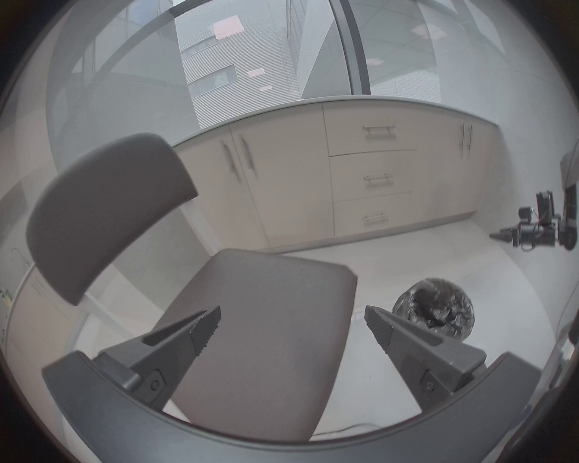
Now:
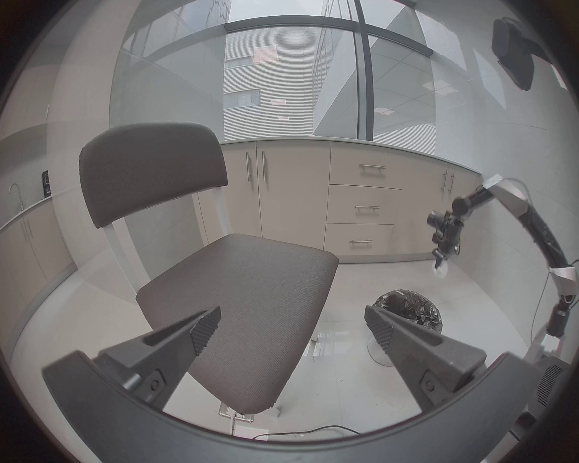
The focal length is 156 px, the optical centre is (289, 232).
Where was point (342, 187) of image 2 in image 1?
[346, 157]
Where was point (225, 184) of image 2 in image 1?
[195, 195]
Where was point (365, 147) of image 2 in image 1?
[365, 103]
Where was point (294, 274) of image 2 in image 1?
[299, 315]
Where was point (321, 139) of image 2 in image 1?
[310, 102]
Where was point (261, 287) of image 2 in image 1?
[258, 343]
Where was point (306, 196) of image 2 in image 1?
[303, 175]
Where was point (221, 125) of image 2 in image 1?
[193, 113]
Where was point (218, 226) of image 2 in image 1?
[215, 229]
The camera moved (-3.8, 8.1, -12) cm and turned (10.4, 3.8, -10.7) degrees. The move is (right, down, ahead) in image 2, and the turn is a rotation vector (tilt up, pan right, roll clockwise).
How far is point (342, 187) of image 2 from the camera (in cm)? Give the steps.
In image 1: (346, 157)
Lens distortion: too large to triangulate
Depth ≈ 79.3 cm
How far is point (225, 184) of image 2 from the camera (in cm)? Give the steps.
In image 1: (195, 195)
Lens distortion: too large to triangulate
Depth ≈ 48.2 cm
